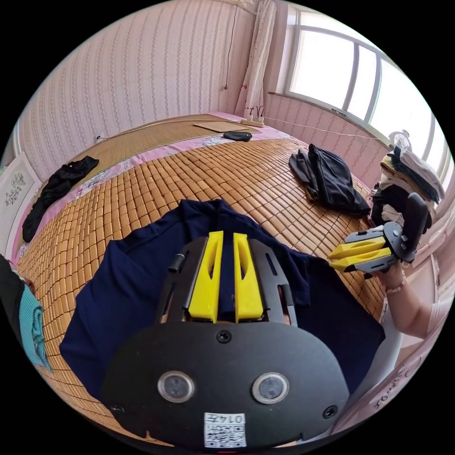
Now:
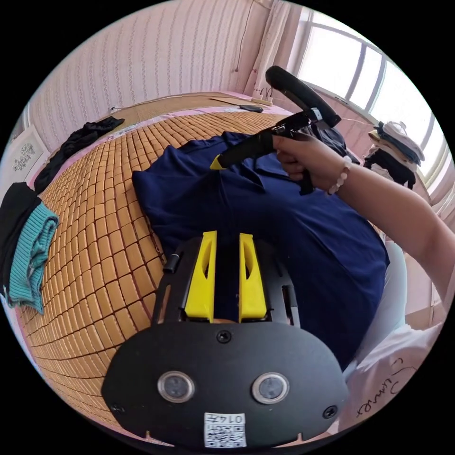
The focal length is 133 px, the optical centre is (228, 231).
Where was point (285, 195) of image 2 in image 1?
hidden
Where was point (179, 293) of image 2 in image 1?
on the gripper
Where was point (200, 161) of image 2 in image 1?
[144, 271]
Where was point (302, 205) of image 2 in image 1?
hidden
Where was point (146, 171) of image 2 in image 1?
[92, 284]
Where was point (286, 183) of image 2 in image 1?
hidden
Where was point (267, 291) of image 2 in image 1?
on the gripper
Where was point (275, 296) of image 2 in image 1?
on the gripper
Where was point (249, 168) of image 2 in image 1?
hidden
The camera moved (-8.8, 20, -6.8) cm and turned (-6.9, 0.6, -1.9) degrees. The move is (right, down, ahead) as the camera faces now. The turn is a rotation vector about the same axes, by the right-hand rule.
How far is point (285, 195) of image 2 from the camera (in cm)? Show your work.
In image 1: hidden, so can't triangulate
Depth ≈ 25.0 cm
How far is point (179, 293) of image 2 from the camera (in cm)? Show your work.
In image 1: it moves with the camera, so can't triangulate
Depth ≈ 6.8 cm
